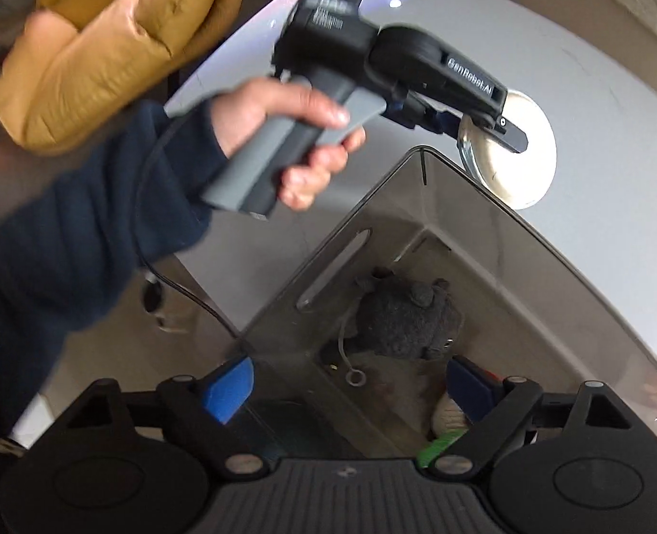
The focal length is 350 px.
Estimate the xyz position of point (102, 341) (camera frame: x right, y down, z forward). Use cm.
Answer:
(-77.6, 24.6, 101.8)

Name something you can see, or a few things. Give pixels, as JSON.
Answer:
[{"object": "clear bin", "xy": [514, 260]}]

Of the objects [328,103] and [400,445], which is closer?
[328,103]

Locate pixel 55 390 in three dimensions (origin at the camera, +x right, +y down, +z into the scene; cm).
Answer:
(-112.3, 48.9, 106.4)

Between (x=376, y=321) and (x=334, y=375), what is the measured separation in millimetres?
87

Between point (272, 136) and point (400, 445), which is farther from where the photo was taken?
point (400, 445)

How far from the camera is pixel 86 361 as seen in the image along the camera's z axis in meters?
1.026

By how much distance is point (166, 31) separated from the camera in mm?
543

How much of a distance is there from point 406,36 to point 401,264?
0.223 m

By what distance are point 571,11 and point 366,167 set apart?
79.4cm

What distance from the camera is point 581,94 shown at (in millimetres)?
317

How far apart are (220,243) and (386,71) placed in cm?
28.4

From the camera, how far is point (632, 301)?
10.51 inches

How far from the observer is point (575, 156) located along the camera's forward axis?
0.310m

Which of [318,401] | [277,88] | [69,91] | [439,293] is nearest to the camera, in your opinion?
[277,88]

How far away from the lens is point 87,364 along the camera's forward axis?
3.354 ft

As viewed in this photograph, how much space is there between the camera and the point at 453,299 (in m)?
0.323

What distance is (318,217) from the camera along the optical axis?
37.5 centimetres
